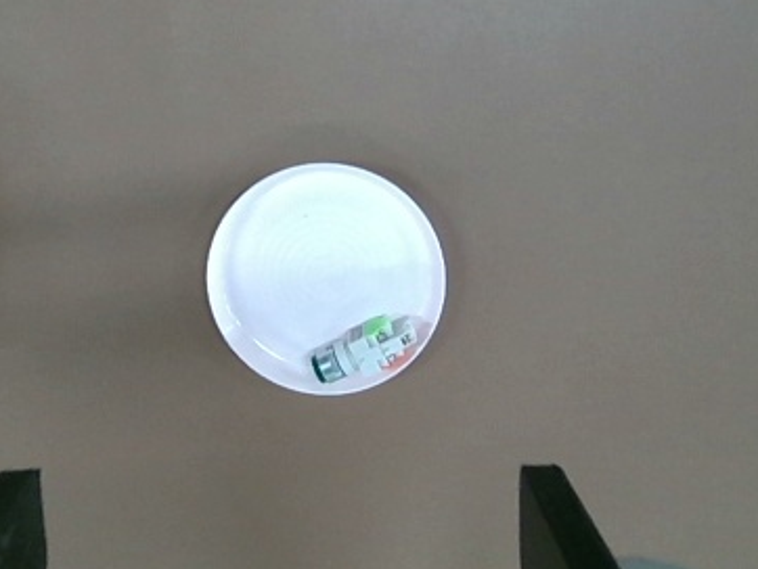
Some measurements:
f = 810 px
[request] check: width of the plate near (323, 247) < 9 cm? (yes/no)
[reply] no
